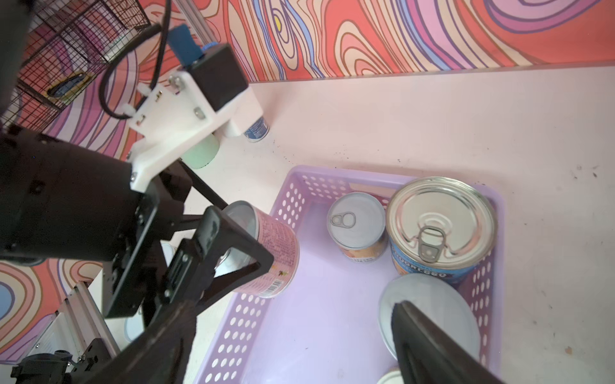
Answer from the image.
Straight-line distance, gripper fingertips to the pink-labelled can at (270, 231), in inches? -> 4.5 inches
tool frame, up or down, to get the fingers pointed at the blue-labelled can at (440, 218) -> down
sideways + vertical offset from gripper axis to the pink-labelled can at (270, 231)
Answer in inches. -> 1.1 inches left, then 1.4 inches down
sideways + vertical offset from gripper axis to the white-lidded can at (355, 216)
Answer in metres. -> 0.077 metres right, then 0.069 metres down
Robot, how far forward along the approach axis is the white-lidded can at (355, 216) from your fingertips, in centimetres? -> 18.2 centimetres
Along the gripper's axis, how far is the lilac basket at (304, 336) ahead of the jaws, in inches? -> 4.7 inches
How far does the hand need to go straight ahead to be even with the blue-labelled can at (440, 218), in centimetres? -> 10.8 centimetres
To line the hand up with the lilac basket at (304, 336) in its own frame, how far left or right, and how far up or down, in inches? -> 0.4 inches right, then 8.3 inches down
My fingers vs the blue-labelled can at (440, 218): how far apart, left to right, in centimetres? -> 13.4 centimetres right
